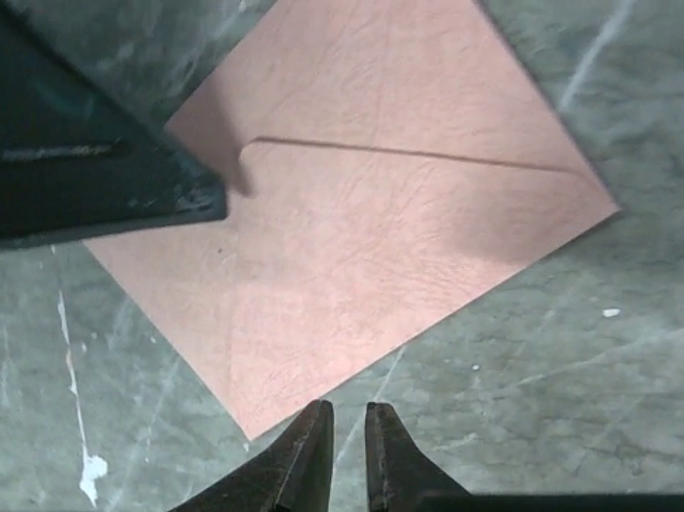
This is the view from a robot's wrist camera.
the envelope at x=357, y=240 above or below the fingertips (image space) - above
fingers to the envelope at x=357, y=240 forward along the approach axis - 3.0 in
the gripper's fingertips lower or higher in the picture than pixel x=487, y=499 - higher
